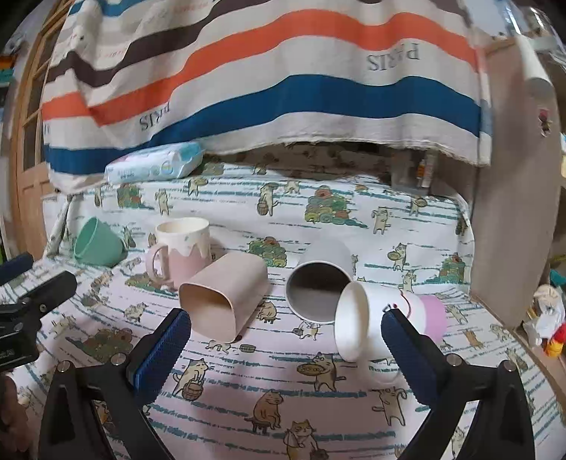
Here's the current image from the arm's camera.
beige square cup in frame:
Yes
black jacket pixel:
Black jacket not visible
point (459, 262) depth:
371 mm
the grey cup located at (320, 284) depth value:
318 mm
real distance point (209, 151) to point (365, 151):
356 mm
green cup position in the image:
(97, 244)
